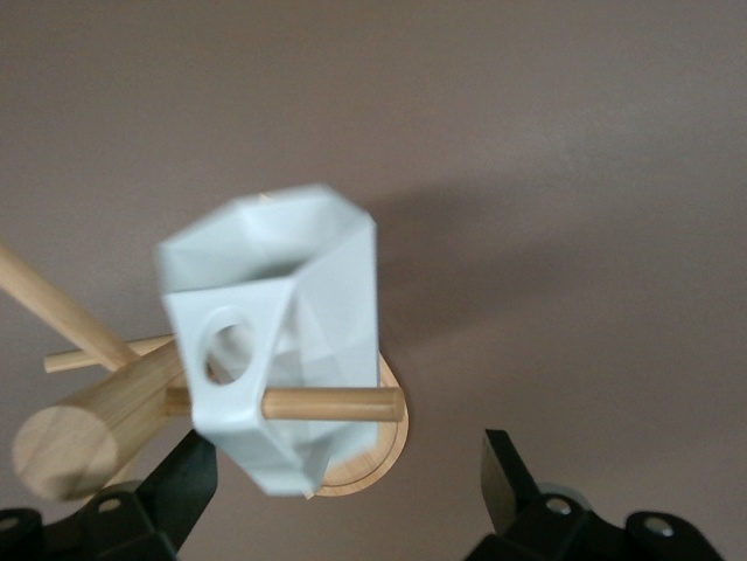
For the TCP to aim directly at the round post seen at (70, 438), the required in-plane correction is 70 millimetres to the left and 26 millimetres up.
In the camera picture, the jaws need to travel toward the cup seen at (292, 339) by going up.
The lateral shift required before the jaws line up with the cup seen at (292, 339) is 17 millimetres to the left.
